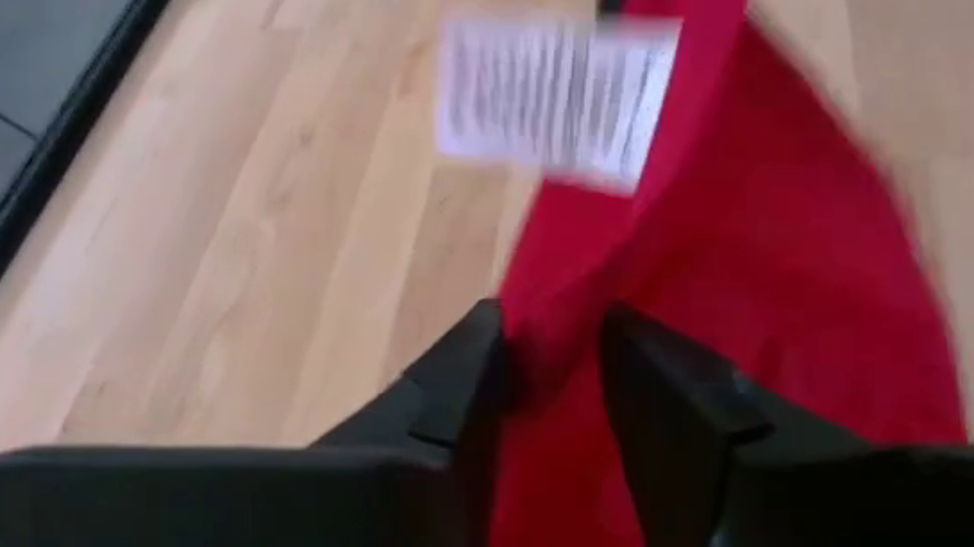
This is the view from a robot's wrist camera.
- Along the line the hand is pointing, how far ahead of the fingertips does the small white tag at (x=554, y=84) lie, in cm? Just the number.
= 1.9
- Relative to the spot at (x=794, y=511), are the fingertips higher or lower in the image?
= higher
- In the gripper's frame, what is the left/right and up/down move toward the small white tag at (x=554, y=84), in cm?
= 0.1 right, then 4.4 up
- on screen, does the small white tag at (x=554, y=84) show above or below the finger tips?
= above
